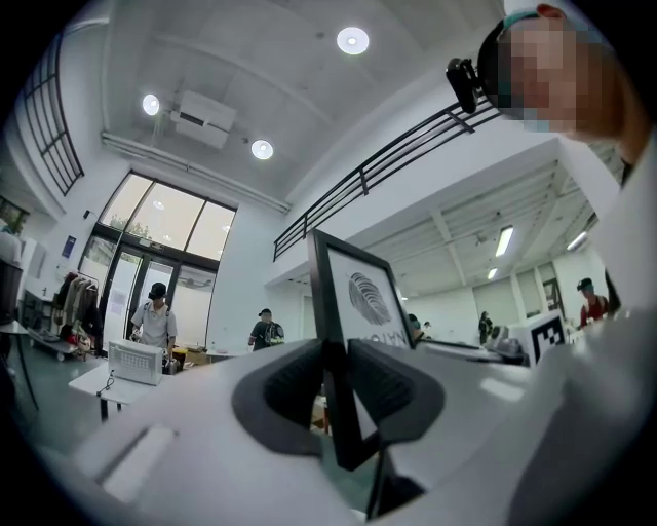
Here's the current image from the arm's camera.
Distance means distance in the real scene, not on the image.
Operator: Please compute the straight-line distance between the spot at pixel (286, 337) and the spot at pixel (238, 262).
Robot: Approx. 234.4 cm.
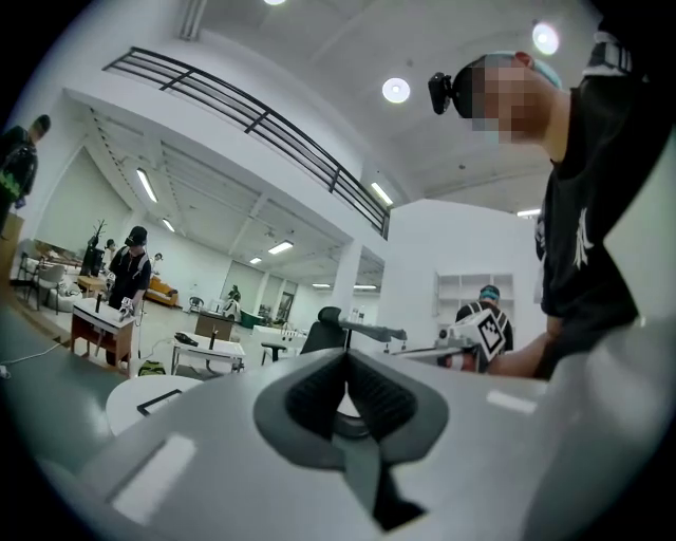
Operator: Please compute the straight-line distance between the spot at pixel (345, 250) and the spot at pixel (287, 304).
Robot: Approx. 402.8 cm.
